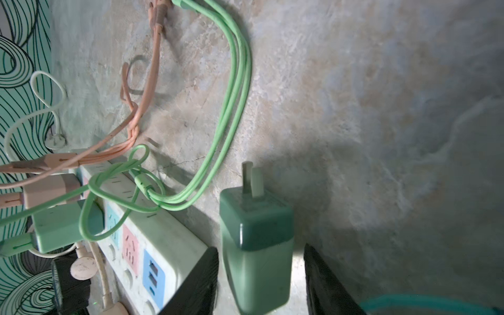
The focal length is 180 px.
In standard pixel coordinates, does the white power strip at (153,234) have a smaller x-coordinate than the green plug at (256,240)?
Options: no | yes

yes

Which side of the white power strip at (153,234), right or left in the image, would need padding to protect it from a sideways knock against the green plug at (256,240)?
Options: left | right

right

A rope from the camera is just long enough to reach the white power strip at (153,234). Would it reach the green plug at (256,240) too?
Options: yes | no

yes

